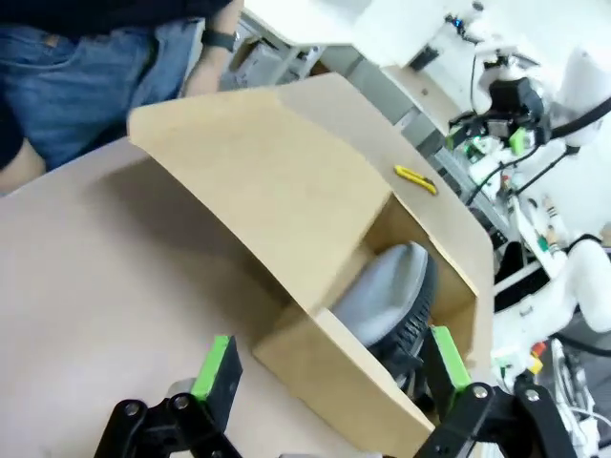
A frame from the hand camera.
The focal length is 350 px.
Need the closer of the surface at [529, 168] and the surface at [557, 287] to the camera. The surface at [557, 287]
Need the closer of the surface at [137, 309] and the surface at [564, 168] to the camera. The surface at [137, 309]
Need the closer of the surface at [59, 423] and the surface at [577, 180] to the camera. The surface at [59, 423]
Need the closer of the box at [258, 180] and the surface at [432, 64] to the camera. The box at [258, 180]
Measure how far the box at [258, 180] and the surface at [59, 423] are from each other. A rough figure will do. 23 centimeters
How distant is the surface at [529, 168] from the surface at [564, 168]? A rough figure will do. 62 centimeters
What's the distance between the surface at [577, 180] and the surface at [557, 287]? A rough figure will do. 279 centimeters
